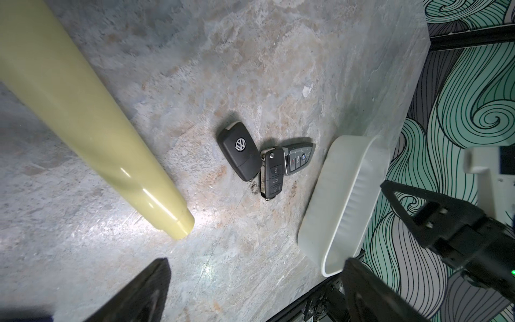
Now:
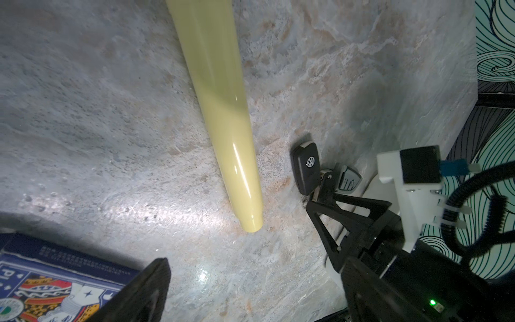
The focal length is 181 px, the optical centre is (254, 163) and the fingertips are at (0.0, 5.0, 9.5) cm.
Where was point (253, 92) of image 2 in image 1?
[135, 75]
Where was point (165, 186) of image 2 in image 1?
[38, 214]
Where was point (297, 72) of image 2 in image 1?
[194, 40]
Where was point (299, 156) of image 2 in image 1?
[224, 141]
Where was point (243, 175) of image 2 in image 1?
[138, 183]
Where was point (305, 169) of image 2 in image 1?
[237, 154]
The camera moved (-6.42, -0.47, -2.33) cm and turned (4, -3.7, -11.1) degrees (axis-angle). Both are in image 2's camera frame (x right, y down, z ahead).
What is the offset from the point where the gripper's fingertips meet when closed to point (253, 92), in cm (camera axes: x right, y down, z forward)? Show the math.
Same point in image 1: (135, 75)
Lens distortion: small
Without the rotation = (135, 75) rotated by (-4, 3.7, 11.1) degrees = (171, 74)
Shift in x = 171 - 253 = -82 px
Pixels from centre = 171 - 254 = -83 px
Depth = (focal length · move right - pixels from centre · move ahead) / shift = (181 · (-6.42) - (-83) · (-2.33)) / (-82) = (-1162.02 - 193.39) / (-82) = -1355.41 / (-82) = 16.5 cm
Right of the camera ≈ 0.0 cm
Down from the camera ≈ -6.1 cm
From the fingertips = (right, down, depth) - fingertips = (0.0, -6.1, 16.5) - (0.0, 5.0, 9.5) = (0.0, -11.1, 7.0) cm
Between the fingers? no
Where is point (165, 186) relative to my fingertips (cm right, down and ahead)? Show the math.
Same point in image 1: (38, 214)
Lens distortion: small
Without the rotation = (38, 214) rotated by (-4, 3.7, 11.1) degrees = (55, 184)
Shift in x = 55 - 165 = -110 px
Pixels from centre = 55 - 254 = -199 px
Depth = (focal length · move right - pixels from centre · move ahead) / shift = (181 · (-6.42) - (-199) · (-2.33)) / (-110) = (-1162.02 - 463.67) / (-110) = -1625.69 / (-110) = 14.8 cm
Right of the camera ≈ -7.2 cm
Down from the camera ≈ 1.7 cm
From the fingertips = (right, down, depth) - fingertips = (-7.2, 1.7, 14.8) - (0.0, 5.0, 9.5) = (-7.2, -3.3, 5.3) cm
Between the fingers? no
